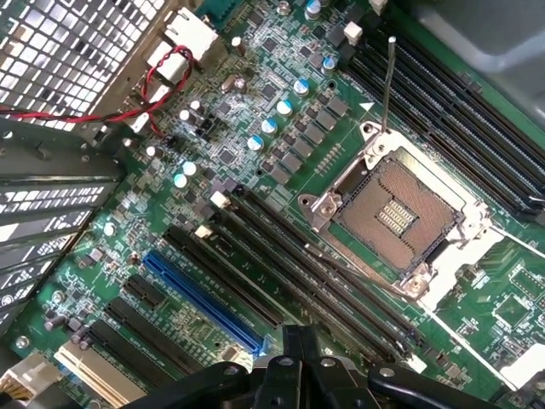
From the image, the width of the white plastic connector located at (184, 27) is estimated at 1.5 cm.
